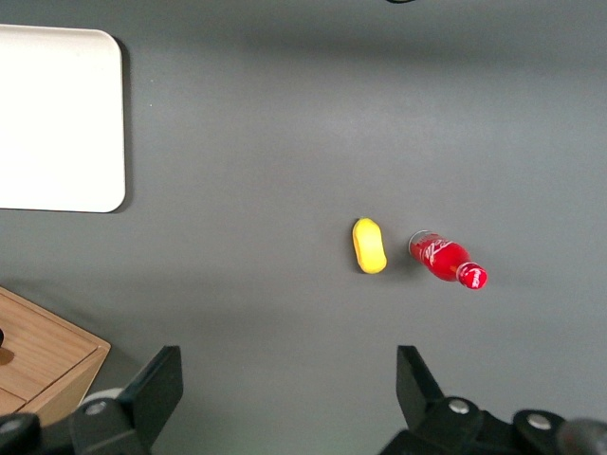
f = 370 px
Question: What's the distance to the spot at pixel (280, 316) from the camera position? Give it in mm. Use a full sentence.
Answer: The camera sees the spot at pixel (280, 316) at a depth of 596 mm.

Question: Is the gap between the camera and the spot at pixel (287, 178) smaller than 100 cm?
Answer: yes

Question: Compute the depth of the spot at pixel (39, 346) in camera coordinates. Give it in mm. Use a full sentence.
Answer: The spot at pixel (39, 346) sits 518 mm from the camera.

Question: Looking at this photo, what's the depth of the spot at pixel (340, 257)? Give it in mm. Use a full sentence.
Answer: The spot at pixel (340, 257) is at a depth of 585 mm.

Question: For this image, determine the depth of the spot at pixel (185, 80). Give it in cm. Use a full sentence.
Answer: The z-distance from the camera to the spot at pixel (185, 80) is 54.3 cm.

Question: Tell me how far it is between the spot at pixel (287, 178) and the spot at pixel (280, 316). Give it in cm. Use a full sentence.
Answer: As the crow flies, the spot at pixel (287, 178) to the spot at pixel (280, 316) is 22.3 cm.

